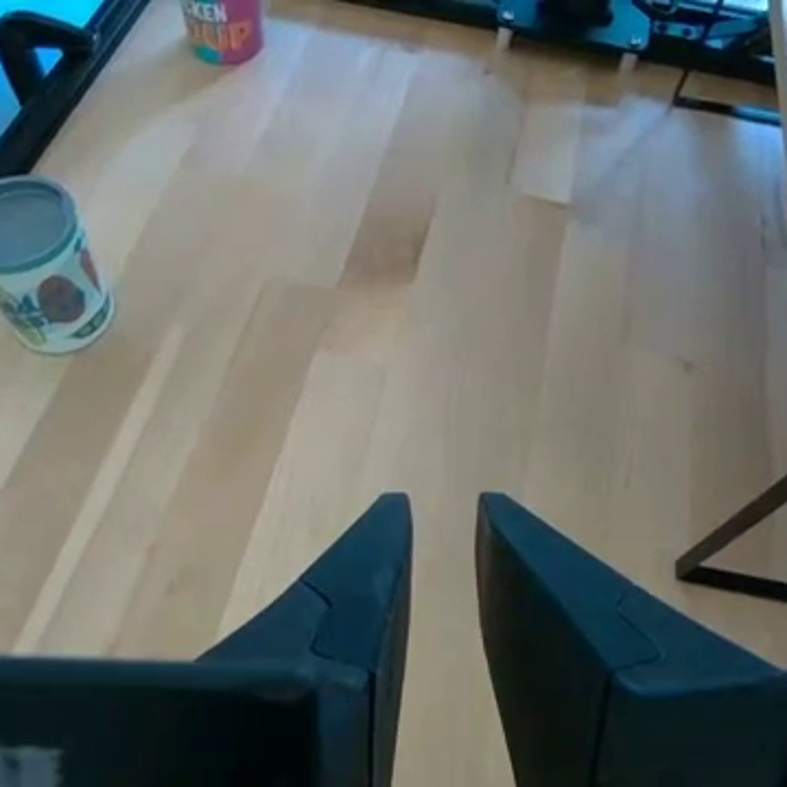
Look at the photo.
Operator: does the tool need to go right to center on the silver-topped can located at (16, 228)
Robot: no
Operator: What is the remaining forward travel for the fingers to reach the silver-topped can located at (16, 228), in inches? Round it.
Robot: 12in
